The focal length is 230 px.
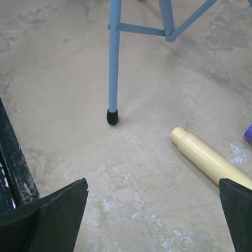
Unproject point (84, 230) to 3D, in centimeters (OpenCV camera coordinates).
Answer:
(-5.8, 15.1, 33.4)

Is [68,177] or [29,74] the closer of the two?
[68,177]

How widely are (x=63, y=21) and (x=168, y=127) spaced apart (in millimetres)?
386

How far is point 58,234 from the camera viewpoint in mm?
104

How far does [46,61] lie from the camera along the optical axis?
517 millimetres

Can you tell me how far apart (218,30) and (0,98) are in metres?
0.46

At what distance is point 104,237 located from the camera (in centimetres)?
32.2

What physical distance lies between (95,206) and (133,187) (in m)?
0.06

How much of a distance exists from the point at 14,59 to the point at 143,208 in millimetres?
449

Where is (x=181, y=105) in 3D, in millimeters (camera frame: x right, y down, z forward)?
(94, -34, 373)

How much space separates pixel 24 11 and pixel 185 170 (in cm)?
58.4

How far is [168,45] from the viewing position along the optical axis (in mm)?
438

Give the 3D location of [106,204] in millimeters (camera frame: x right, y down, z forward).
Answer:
(-27, 115, 341)

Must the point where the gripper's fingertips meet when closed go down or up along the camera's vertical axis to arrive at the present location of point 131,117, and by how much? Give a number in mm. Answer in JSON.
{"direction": "up", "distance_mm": 52}

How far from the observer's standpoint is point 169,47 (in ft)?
1.43

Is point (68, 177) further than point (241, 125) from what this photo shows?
Yes

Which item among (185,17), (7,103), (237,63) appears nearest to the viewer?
(237,63)

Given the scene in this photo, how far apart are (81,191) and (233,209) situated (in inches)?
3.37

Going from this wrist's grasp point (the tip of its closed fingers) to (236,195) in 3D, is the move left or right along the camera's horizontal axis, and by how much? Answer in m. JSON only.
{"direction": "right", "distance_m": 0.038}

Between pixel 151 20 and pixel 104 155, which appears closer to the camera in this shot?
pixel 104 155

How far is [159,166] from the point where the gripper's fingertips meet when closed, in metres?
0.20

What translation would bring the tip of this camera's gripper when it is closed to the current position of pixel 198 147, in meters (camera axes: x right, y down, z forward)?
(0.083, -0.008, 0.161)

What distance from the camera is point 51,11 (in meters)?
0.59

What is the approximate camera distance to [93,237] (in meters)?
0.33

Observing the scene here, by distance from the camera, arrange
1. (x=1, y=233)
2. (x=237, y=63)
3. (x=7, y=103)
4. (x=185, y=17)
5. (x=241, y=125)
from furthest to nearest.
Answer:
(x=7, y=103) > (x=185, y=17) > (x=237, y=63) > (x=241, y=125) > (x=1, y=233)

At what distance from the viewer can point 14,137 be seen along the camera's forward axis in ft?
1.48

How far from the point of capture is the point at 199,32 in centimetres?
43.0
